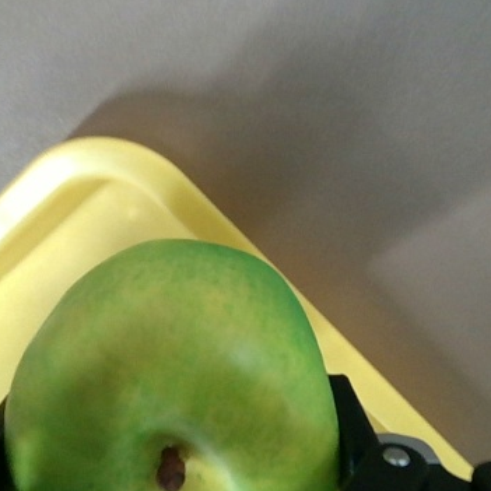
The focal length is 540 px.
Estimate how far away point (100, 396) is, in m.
0.11
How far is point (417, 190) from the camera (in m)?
0.21
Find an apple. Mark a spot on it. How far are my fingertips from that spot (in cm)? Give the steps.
Where the fingertips would meet: at (184, 392), depth ≈ 16.4 cm
Apple: at (171, 403), depth ≈ 11.3 cm
Ahead = object depth - fingertip depth = 11.3 - 16.4 = -5.1 cm
Right of the fingertips ≈ 0.1 cm
Down from the fingertips ≈ -1.6 cm
Distance = sqrt(ahead^2 + right^2 + down^2) = sqrt((-5.1)^2 + 0.1^2 + (-1.6)^2) = 5.3 cm
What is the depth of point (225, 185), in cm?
21.0
